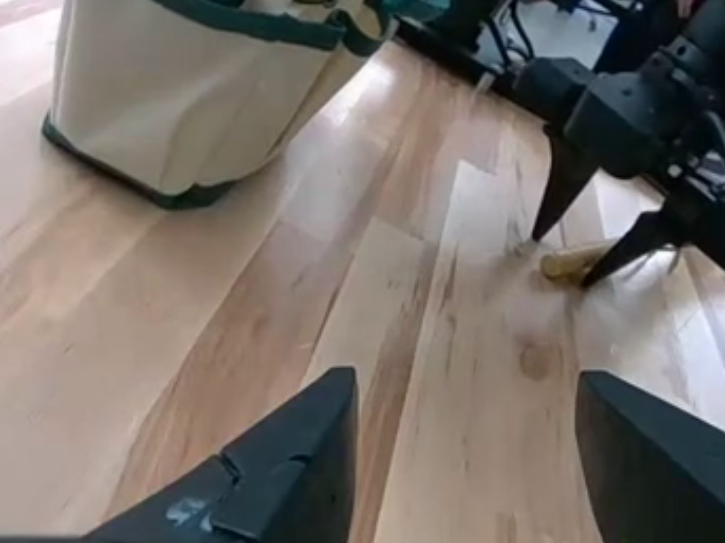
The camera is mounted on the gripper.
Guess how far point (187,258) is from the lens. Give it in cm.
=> About 30.5 cm from the camera.
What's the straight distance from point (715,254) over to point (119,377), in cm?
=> My estimate is 31.9 cm.
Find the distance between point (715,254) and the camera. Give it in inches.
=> Depth: 14.9 in.
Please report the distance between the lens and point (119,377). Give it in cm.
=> It's 24.2 cm away.
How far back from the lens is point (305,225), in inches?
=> Point (305,225) sits about 14.4 in away.
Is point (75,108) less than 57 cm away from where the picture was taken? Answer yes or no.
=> yes
